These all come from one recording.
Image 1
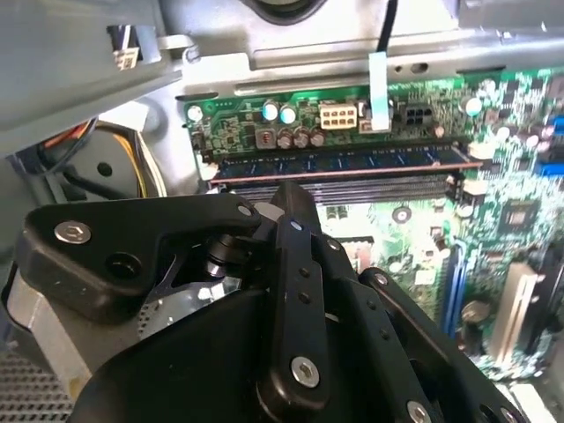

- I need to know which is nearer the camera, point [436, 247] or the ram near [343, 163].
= ram near [343, 163]
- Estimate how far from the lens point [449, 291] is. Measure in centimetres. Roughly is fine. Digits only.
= 24
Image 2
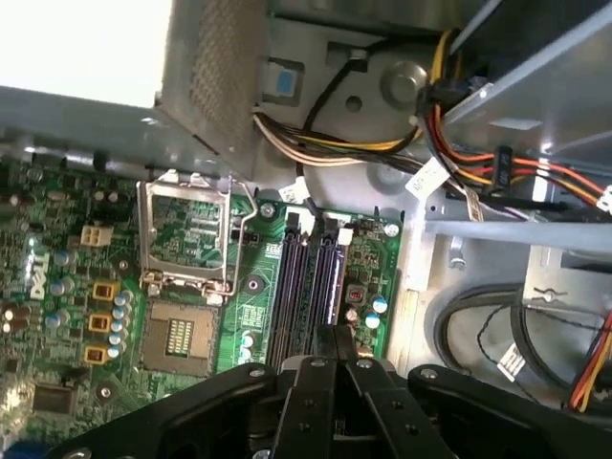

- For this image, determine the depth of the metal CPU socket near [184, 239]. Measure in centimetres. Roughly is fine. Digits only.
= 22
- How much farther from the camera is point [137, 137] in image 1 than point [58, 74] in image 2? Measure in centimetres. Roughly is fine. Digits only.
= 13
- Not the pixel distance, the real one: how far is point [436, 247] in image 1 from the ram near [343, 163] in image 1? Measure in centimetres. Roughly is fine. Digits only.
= 10
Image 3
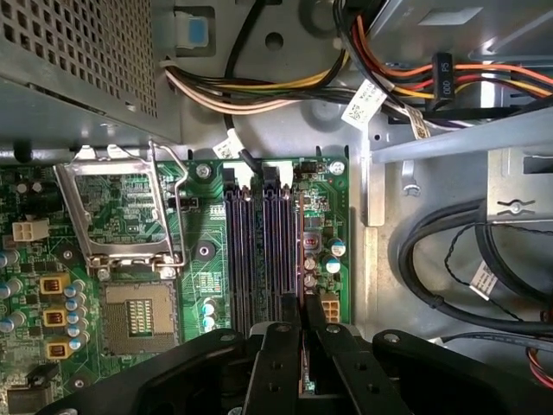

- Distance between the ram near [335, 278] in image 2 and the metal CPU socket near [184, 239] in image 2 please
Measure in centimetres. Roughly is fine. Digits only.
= 9
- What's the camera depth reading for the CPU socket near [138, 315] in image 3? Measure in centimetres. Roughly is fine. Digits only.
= 19
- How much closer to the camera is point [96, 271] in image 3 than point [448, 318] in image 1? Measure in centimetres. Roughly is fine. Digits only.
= 6
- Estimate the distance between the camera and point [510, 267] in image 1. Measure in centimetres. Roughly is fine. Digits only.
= 23
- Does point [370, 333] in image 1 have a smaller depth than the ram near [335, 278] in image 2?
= yes
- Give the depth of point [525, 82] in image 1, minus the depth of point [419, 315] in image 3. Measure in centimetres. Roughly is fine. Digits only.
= -3
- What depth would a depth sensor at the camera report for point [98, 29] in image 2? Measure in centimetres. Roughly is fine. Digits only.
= 7
